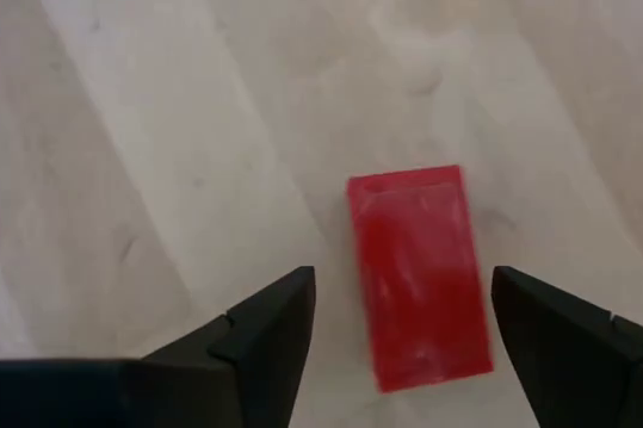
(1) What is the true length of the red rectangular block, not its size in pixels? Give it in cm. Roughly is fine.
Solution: around 6 cm
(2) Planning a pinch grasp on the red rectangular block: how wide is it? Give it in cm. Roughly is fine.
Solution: around 3 cm
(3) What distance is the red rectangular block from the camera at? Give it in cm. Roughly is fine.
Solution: around 11 cm
